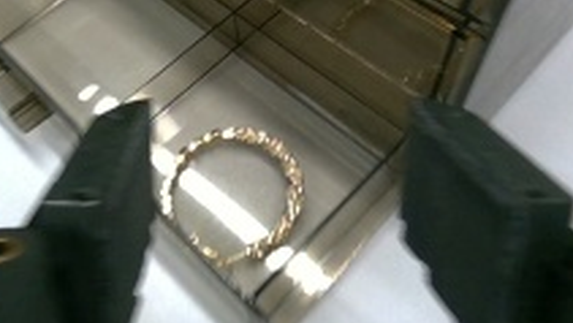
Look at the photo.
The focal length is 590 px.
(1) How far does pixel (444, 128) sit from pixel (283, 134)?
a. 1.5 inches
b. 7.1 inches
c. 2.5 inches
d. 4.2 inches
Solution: d. 4.2 inches
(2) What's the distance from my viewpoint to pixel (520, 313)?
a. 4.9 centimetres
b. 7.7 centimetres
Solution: b. 7.7 centimetres
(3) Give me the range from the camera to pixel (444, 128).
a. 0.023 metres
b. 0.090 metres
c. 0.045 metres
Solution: b. 0.090 metres
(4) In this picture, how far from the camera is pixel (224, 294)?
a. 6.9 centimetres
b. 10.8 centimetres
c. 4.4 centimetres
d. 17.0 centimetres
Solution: d. 17.0 centimetres
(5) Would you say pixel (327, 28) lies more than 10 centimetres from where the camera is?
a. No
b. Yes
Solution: b. Yes
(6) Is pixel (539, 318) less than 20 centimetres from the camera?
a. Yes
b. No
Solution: a. Yes
